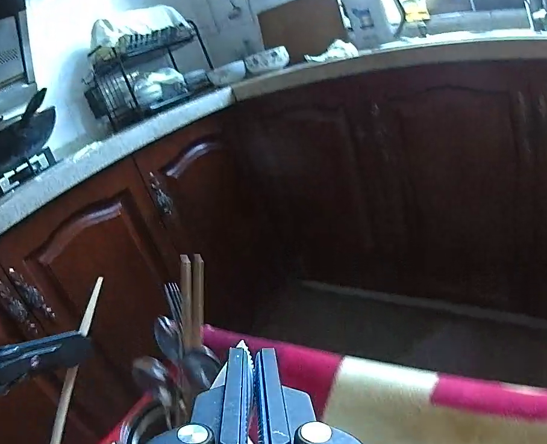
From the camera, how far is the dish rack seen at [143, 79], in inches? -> 47.9 inches.
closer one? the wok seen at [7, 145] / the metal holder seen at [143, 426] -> The metal holder.
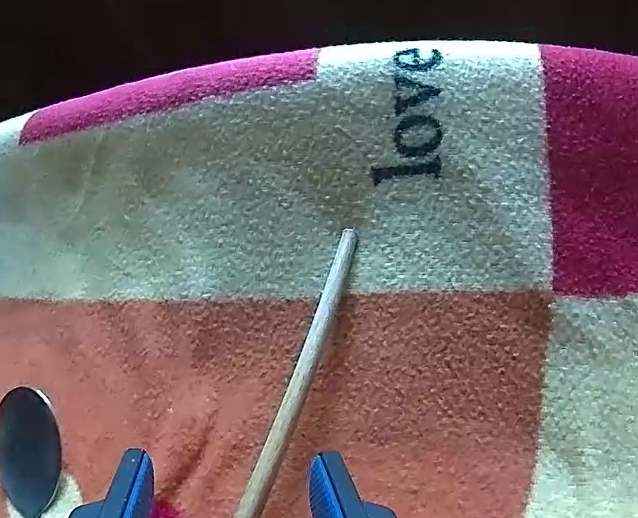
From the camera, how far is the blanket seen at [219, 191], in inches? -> 7.4 inches.
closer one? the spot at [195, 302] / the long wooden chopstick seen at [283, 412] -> The long wooden chopstick seen at [283, 412].
